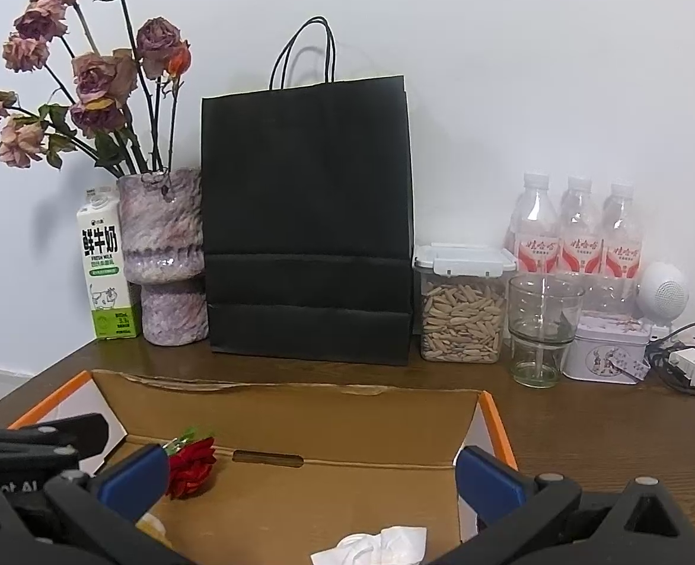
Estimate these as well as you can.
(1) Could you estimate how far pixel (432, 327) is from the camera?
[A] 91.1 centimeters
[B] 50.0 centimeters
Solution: [B]
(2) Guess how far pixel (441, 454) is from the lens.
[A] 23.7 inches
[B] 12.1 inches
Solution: [B]
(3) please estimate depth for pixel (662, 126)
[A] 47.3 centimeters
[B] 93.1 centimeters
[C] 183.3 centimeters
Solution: [A]
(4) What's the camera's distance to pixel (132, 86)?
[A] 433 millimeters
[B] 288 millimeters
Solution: [A]
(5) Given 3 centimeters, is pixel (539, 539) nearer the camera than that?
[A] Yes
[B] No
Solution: [B]
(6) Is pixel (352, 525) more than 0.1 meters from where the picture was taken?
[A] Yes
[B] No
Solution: [A]
